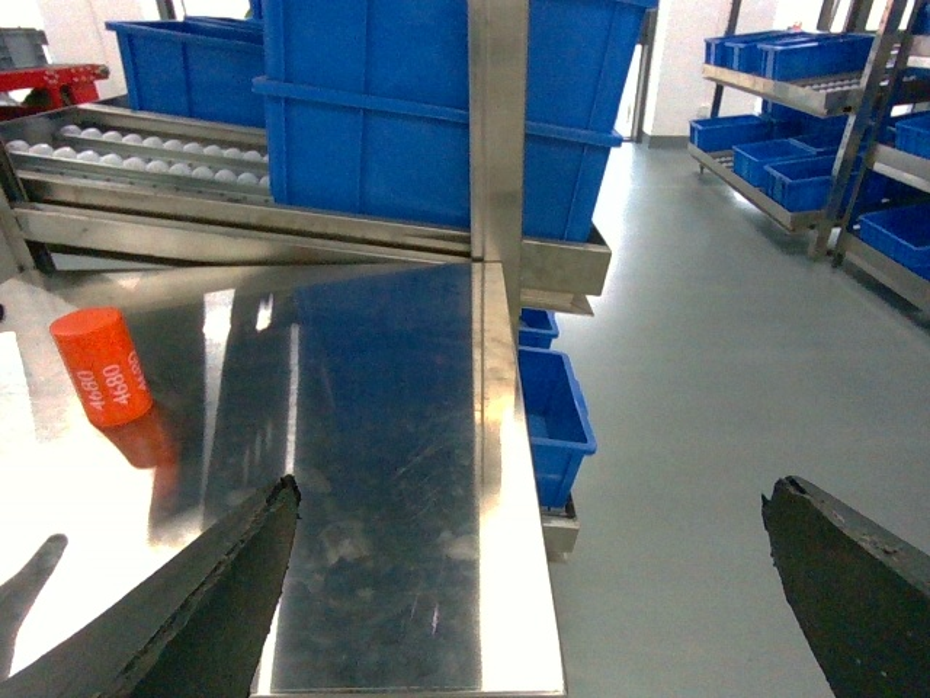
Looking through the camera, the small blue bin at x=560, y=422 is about 50.2 inches away.
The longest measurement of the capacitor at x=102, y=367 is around 3.7 inches.
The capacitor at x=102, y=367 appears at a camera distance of 17.0 inches.
